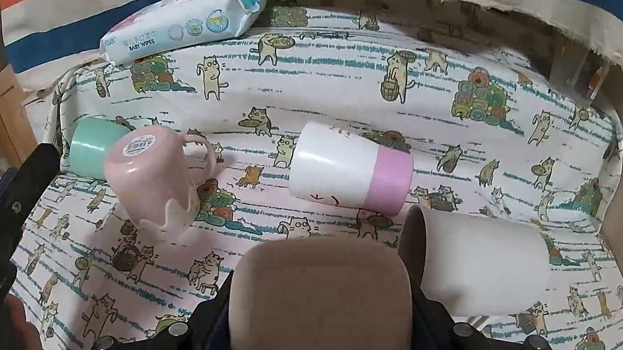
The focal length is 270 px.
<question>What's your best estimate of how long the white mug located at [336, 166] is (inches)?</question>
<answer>About 4.1 inches.</answer>
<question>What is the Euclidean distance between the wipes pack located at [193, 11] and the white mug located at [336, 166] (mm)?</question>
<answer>Estimated: 223 millimeters.</answer>
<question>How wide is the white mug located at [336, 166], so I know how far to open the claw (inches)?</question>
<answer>Approximately 2.6 inches.</answer>
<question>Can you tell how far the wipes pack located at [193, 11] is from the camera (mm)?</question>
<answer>Around 208 millimeters.</answer>
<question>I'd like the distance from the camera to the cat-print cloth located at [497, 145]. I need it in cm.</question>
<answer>Looks like 28.2 centimeters.</answer>
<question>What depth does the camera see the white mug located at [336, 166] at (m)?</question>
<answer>0.236 meters, roughly.</answer>
